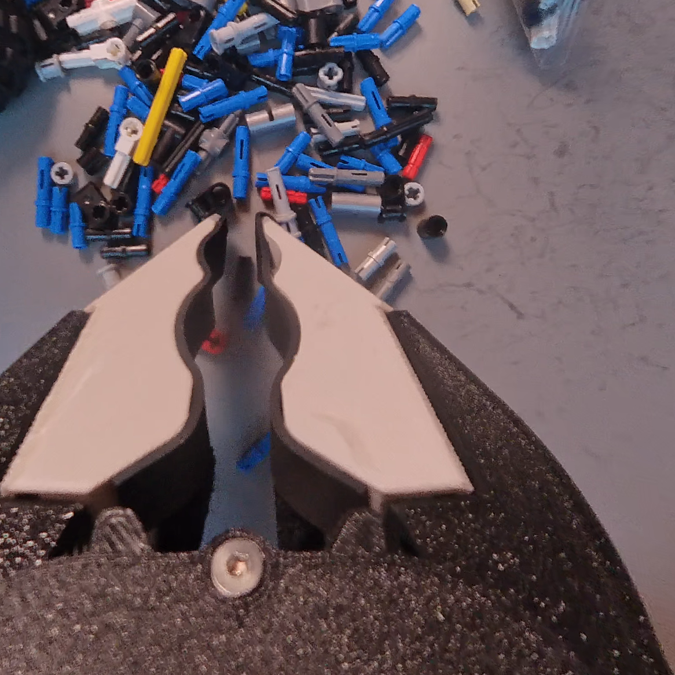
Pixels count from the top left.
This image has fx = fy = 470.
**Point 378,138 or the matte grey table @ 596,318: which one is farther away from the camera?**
My answer is the matte grey table @ 596,318.

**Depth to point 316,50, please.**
I'd say 13.9 cm.

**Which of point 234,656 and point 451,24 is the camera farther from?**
It's point 451,24.

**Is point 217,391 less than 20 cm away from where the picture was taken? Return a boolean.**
True

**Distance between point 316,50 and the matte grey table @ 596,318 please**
I'd say 12.8 cm.

